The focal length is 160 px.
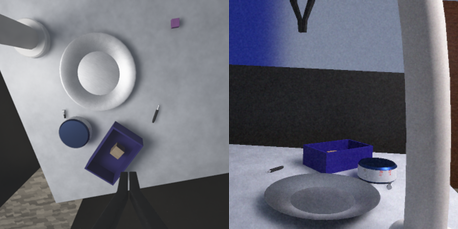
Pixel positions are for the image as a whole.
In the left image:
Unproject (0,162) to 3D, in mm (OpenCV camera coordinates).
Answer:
(-455, 190, 681)

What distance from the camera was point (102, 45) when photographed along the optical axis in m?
0.40

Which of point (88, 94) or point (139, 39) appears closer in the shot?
point (139, 39)

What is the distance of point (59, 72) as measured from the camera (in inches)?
17.13

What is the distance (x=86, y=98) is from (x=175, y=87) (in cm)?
23.7

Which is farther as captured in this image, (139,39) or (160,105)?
(160,105)

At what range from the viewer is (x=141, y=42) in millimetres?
390

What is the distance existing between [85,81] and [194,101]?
293 mm

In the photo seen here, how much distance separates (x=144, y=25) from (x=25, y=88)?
1.169 ft

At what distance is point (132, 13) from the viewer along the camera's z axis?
1.236 feet

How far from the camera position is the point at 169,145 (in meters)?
0.45

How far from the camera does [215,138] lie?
1.397 feet

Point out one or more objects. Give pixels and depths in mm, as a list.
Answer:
- plug (155, 114): 423 mm
- tray (108, 162): 482 mm
- plate (97, 71): 417 mm
- bolt (64, 113): 455 mm
- block (117, 150): 437 mm
- can (75, 132): 435 mm

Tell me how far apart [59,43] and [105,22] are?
127 millimetres

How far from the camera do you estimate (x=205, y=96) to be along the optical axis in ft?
1.32

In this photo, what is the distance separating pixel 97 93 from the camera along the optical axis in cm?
43.2

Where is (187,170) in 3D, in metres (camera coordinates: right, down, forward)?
(0.220, 0.167, 0.460)
